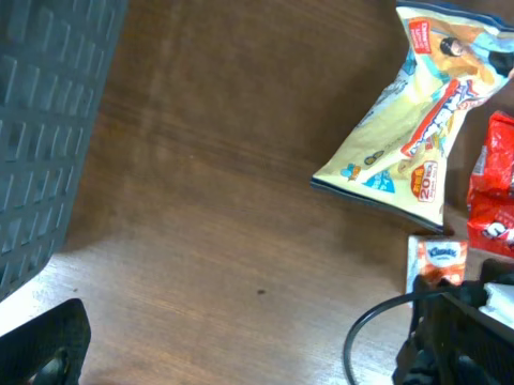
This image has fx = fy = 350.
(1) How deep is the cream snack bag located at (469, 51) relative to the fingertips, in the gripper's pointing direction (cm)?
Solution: 22
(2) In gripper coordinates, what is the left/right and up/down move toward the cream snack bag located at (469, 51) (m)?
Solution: 0.16 to the right, 0.05 up
